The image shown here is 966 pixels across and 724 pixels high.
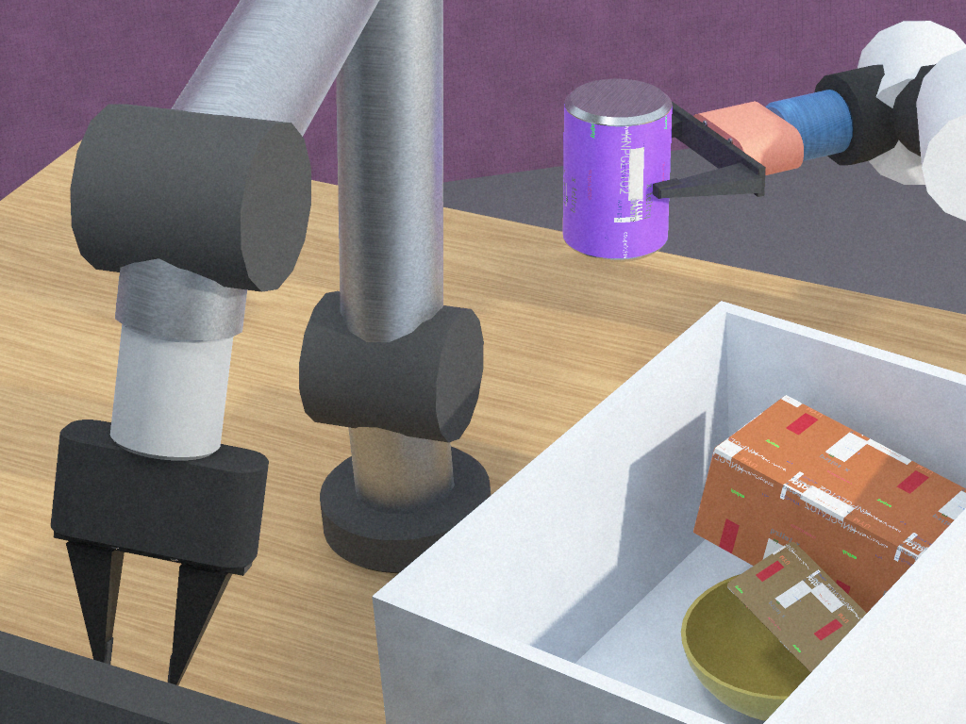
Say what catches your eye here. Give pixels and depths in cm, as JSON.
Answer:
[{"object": "can", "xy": [616, 169], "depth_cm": 182.5}]

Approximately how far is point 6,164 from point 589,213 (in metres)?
2.37

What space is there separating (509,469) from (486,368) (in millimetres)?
141

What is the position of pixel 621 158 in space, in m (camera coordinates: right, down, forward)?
(0.094, -0.138, 1.821)

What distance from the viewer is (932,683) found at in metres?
1.58

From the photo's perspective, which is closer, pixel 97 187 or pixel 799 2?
pixel 97 187

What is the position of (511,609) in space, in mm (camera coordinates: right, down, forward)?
(18, 153, 1659)

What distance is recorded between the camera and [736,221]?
4.04m

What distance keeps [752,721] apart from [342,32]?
1.662 feet

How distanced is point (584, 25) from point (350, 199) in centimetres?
240.1

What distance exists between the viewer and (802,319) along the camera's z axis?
2092 mm

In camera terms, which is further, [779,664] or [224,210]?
[779,664]

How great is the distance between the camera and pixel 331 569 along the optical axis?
6.086 feet

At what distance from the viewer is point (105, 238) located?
1.41m

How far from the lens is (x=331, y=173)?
13.673 ft

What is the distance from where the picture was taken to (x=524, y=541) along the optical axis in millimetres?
1649

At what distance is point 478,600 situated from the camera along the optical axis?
5.327ft

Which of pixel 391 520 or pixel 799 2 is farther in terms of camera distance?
pixel 799 2
